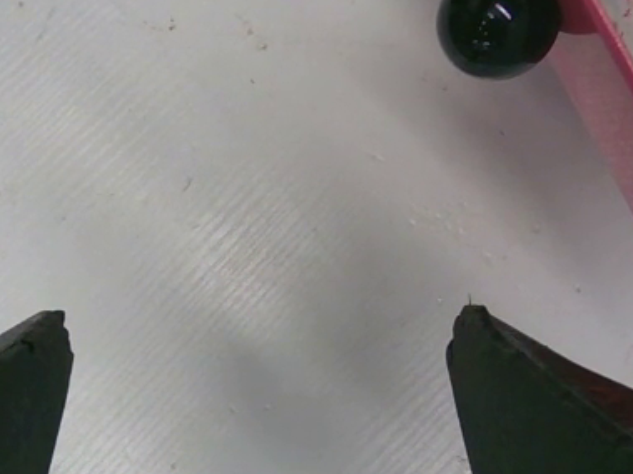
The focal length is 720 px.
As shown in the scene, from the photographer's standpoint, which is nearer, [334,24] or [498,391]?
[498,391]

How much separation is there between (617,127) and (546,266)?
0.136 meters

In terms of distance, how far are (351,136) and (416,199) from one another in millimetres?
40

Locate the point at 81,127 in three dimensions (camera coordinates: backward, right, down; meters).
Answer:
(-0.319, -0.107, -0.049)

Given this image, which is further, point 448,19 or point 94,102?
point 94,102

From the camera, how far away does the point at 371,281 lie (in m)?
0.315

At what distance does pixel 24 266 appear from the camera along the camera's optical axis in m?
0.314

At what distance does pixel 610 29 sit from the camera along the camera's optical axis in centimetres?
16.9

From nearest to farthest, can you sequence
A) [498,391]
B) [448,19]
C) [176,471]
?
[498,391], [448,19], [176,471]

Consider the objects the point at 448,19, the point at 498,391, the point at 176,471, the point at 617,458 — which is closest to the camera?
the point at 617,458

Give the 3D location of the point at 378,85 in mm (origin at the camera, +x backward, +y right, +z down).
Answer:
(-323, 27, -67)

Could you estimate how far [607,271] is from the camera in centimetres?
31.7

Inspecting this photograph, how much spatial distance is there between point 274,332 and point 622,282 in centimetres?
15.0

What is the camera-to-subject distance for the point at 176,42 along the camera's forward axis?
32.3 centimetres

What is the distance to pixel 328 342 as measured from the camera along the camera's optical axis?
31.3 cm

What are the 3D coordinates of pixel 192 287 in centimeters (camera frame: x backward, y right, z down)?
(-31.4, -5.5, 2.2)

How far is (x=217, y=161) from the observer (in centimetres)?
31.9

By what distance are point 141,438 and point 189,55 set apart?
17.1cm

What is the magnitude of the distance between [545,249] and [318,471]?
13.6 centimetres

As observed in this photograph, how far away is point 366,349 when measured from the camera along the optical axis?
0.313 metres

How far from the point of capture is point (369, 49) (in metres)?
0.324

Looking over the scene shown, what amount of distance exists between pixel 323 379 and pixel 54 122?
0.166 metres

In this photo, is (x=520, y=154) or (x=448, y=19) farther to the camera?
(x=520, y=154)
